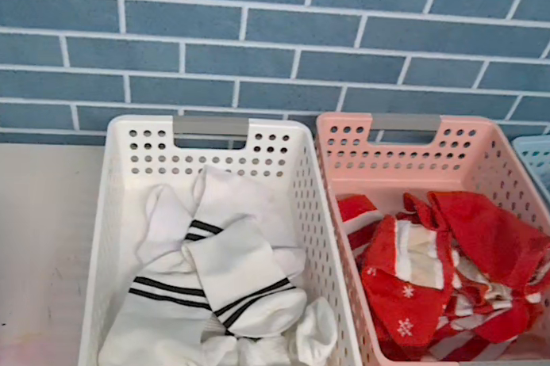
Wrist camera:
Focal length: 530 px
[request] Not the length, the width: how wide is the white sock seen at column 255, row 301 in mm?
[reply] About 76 millimeters.
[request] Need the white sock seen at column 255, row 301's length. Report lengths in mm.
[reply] About 121 millimeters.
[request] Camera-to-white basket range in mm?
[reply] About 597 millimeters.
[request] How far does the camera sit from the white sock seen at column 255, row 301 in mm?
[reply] About 503 millimeters.
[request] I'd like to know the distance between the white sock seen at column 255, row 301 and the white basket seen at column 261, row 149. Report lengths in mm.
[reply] About 175 millimeters.
